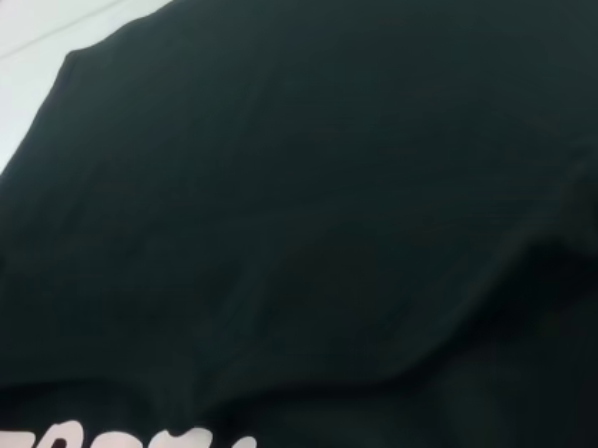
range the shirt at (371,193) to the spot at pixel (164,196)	146 mm
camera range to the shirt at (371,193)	344 mm
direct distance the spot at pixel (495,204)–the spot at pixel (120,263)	209 mm
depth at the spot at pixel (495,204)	299 mm
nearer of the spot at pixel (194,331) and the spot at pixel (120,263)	the spot at pixel (194,331)
